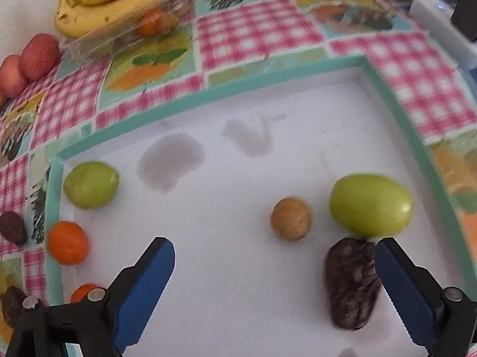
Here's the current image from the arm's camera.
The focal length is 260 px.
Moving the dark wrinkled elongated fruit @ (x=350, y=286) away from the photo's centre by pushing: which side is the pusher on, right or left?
left
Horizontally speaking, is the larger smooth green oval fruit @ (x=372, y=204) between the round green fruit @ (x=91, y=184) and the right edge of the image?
yes
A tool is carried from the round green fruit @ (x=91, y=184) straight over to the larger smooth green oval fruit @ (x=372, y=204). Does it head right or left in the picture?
right
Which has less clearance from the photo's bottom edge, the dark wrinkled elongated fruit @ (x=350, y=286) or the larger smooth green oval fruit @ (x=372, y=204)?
the dark wrinkled elongated fruit
